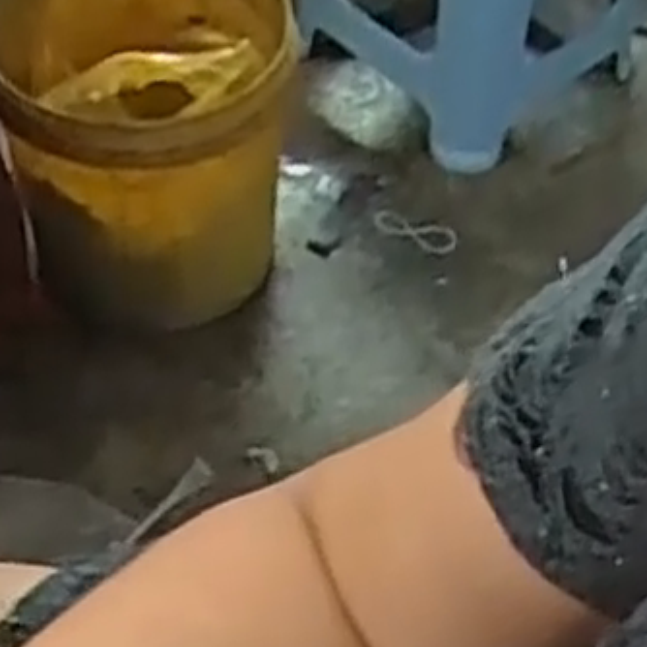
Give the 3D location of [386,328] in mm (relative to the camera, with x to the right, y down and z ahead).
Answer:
(63, 5, 1403)

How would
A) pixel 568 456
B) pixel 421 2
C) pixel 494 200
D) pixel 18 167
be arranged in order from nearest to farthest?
pixel 568 456, pixel 18 167, pixel 494 200, pixel 421 2

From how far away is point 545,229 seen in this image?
1555 mm

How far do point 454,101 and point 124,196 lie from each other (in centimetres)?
40.8

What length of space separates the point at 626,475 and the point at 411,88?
55.93 inches

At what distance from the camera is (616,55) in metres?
1.63

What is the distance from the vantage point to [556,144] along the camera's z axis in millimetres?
1600

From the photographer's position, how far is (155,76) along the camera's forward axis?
3.842 feet

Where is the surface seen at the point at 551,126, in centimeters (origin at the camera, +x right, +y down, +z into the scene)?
(25.5, -21.9, 159.9)

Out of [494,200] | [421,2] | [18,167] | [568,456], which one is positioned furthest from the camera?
[421,2]

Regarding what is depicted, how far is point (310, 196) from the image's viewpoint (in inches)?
59.32

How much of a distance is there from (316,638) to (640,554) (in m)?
0.09

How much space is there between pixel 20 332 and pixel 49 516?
185mm

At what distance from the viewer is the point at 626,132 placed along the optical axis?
5.402ft

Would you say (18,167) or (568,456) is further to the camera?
(18,167)

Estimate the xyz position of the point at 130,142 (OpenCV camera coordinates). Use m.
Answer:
(-0.158, -0.148, 1.188)

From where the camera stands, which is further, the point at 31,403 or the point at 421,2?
the point at 421,2

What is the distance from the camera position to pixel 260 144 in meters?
1.26

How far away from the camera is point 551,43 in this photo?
1.54 meters

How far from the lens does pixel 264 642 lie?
347 mm

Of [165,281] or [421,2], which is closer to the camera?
[165,281]

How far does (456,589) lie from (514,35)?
121.1 centimetres

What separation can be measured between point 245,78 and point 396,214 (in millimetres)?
345
